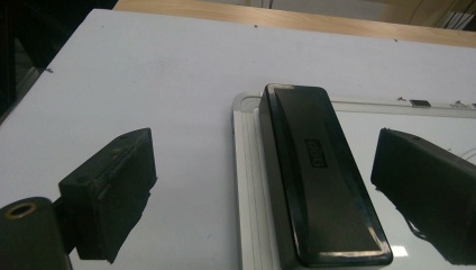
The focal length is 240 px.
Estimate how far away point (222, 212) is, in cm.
15.5
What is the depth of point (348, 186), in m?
0.135
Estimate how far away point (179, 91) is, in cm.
21.8
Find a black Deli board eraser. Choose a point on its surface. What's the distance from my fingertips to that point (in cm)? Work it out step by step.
Where the fingertips would meet: pixel (260, 149), depth ≈ 11.2 cm
Black Deli board eraser: pixel (329, 231), depth ≈ 11.8 cm
Forward = object depth − fingertip depth = 11.8 − 11.2 = 0.6 cm
Right of the fingertips ≈ 3.4 cm
Down from the fingertips ≈ 4.0 cm
Total distance = √(forward² + right² + down²) = √(0.6² + 3.4² + 4.0²) = 5.3 cm
